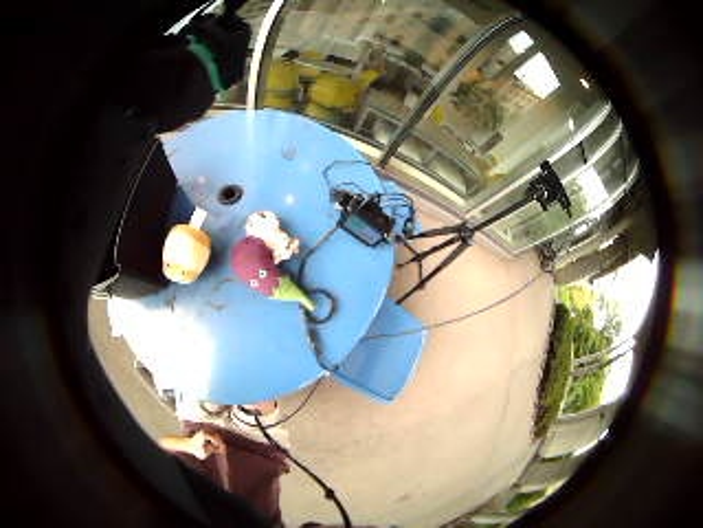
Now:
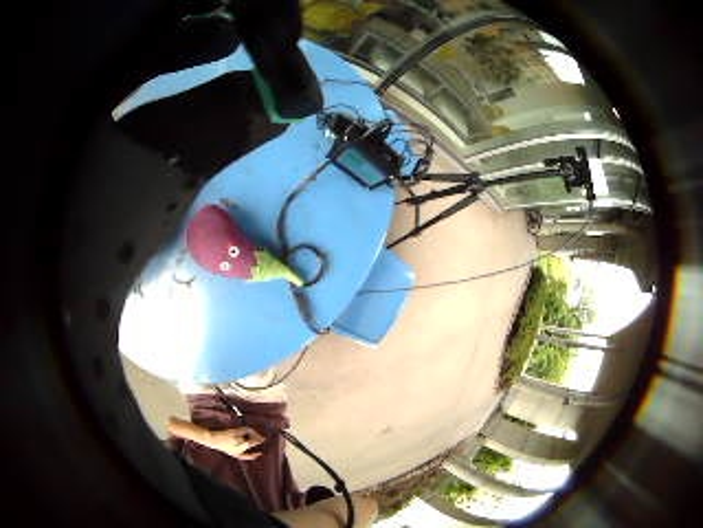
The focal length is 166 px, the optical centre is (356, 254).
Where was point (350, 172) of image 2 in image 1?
[356, 235]
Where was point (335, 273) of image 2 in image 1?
[343, 316]
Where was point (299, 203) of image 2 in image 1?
[316, 257]
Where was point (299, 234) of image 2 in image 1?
[315, 281]
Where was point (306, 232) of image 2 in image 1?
[320, 280]
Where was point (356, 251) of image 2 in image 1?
[362, 298]
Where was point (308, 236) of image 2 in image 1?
[322, 283]
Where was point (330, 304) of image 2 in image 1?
[339, 343]
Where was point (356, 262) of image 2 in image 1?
[362, 307]
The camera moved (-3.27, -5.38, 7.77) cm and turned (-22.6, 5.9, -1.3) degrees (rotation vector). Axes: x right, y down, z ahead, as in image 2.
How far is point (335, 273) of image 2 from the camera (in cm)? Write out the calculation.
In image 1: (343, 316)
Lens distortion: small
With the camera's turn undone = (343, 316) rotated by (22.6, -5.9, 1.3) degrees = (326, 248)
Parallax in y = 248 - 273 = -25 px
Pixels from centre = 248 - 254 = -6 px
Depth = (focal length · move down - pixels from centre · move ahead) / parallax = (166 · (-5.38) - (-6) · 7.77) / (-25) = (-893.08 - (-46.62)) / (-25) = -846.46 / (-25) = 33.9 cm
